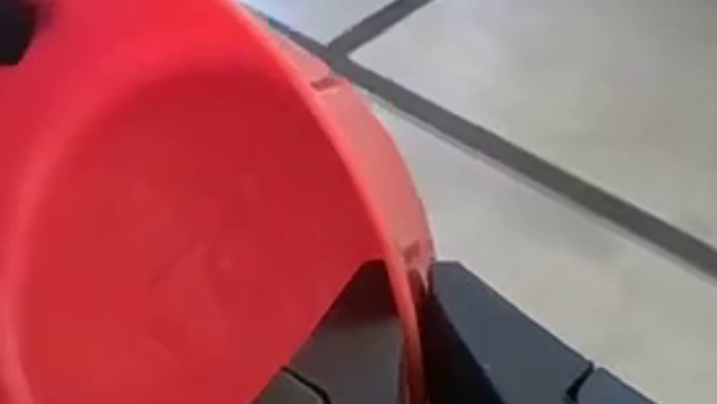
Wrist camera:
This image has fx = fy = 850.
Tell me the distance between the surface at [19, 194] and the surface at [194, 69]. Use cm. Roughly 4.1 centimeters
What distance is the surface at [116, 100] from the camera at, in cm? Roughly 14.7 centimeters
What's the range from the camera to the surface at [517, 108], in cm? Roughly 201.1 centimeters
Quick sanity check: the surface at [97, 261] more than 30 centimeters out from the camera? No
